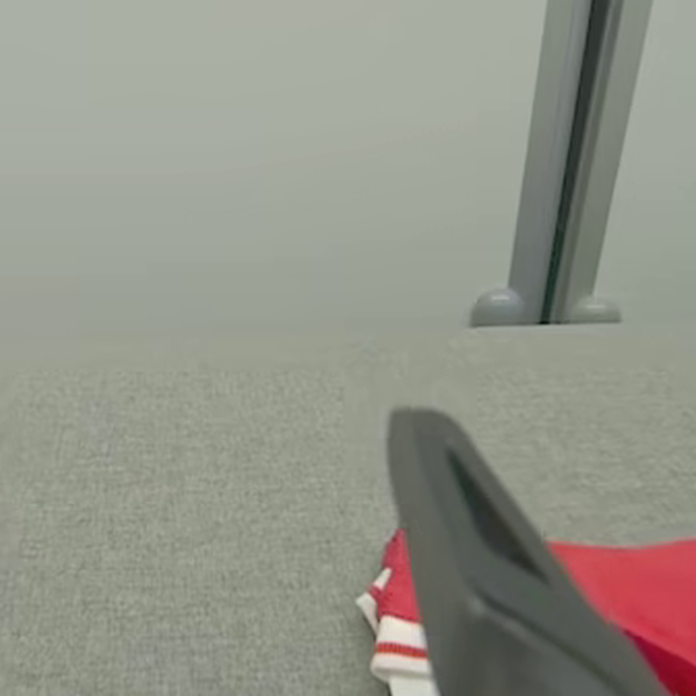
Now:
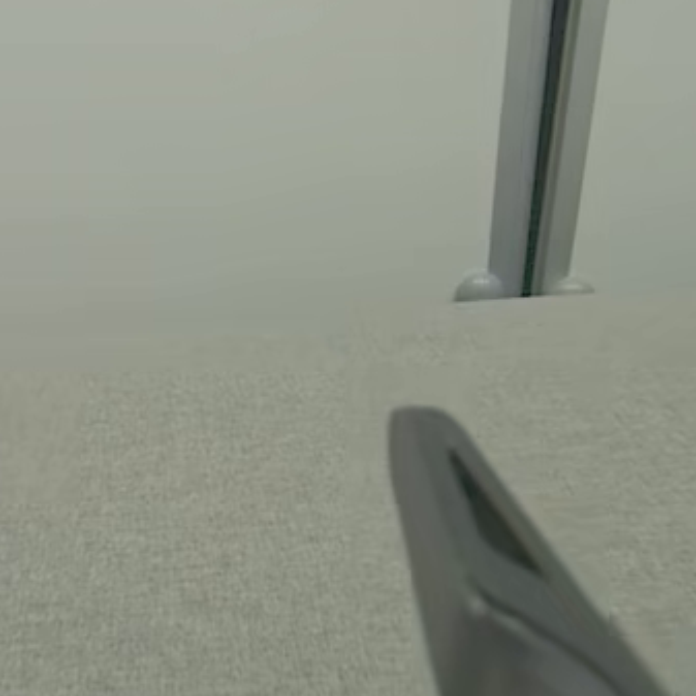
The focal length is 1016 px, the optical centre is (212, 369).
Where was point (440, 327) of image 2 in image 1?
[456, 348]
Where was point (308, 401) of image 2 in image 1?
[331, 440]
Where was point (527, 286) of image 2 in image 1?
[548, 302]
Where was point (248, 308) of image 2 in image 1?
[256, 315]
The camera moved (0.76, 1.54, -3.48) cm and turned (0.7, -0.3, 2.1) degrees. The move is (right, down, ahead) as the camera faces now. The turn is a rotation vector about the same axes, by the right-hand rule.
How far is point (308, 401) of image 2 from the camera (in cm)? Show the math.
Match in image 1: (331, 440)
Lens distortion: small
With the camera's turn undone = (331, 440) rotated by (-0.7, 0.3, -2.1) degrees = (339, 448)
Disparity in y = 448 - 401 = 47 px
Pixels from centre = 448 - 369 = 79 px
Depth = (focal length · move down - pixels from centre · move ahead) / disparity = (1016 · 1.54 - 79 · (-3.48)) / 47 = (1564.64 - (-274.92)) / 47 = 1839.56 / 47 = 39.1 cm
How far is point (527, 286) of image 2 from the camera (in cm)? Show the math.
Match in image 1: (548, 302)
Lens distortion: small
With the camera's turn undone = (548, 302) rotated by (-0.7, 0.3, -2.1) degrees = (551, 302)
Disparity in x = 551 - 527 = 24 px
Pixels from centre = 551 - 212 = 339 px
Depth = (focal length · move right - pixels from centre · move ahead) / disparity = (1016 · 0.76 - 339 · (-3.48)) / 24 = (772.16 - (-1179.72)) / 24 = 1951.88 / 24 = 81.3 cm
